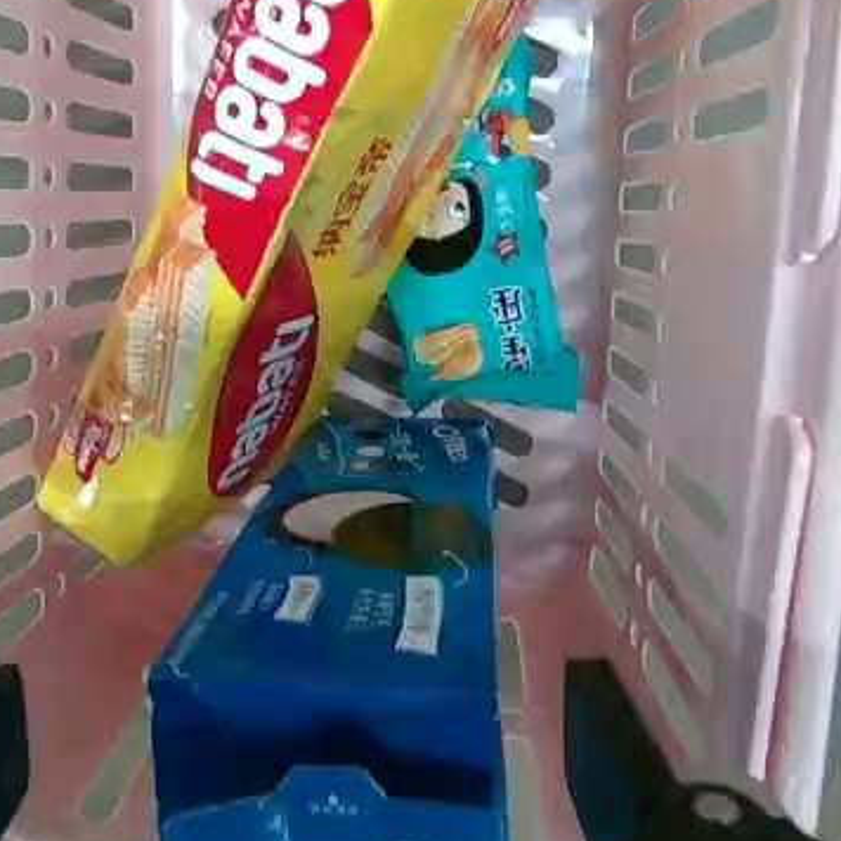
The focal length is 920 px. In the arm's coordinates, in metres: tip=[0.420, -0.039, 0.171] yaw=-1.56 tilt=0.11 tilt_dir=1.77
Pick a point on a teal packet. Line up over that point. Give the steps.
Teal packet: at (473, 284)
Spot straight below the gripper: (302, 666)
Error right in the picture ≈ 0.030 m
Error up in the picture ≈ 0.056 m
Picture right, in the arm's axes = (cos(yaw), sin(yaw)) = (cos(-1.56), sin(-1.56)) = (0.011, -1.000)
Picture up, in the arm's axes = (-sin(yaw), cos(yaw)) = (1.000, 0.011)
Move = error right × picture right + error up × picture up = 0.030 × (0.011, -1.000) + 0.056 × (1.000, 0.011) = (0.056, -0.029) m
Target = tip + move = (0.420, -0.039) + (0.056, -0.029) = (0.476, -0.068) m
Distance to move = √(0.056² + (-0.029)²) = 0.063 m
Already lined up (within 0.02 m)? 0.063 ≥ 0.02, so no
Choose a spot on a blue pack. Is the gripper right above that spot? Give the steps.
Blue pack: at (327, 714)
Spot straight below the gripper: (302, 666)
Error right in the picture ≈ 0.005 m
Error up in the picture ≈ -0.004 m
Picture right, in the arm's axes = (cos(yaw), sin(yaw)) = (cos(-1.56), sin(-1.56)) = (0.011, -1.000)
Picture up, in the arm's axes = (-sin(yaw), cos(yaw)) = (1.000, 0.011)
Move = error right × picture right + error up × picture up = 0.005 × (0.011, -1.000) + (-0.004) × (1.000, 0.011) = (-0.004, -0.005) m
Target = tip + move = (0.420, -0.039) + (-0.004, -0.005) = (0.416, -0.044) m
Distance to move = √((-0.004)² + (-0.005)²) = 0.006 m
Lined up (within 0.02 m)? 0.006 < 0.02, so yes
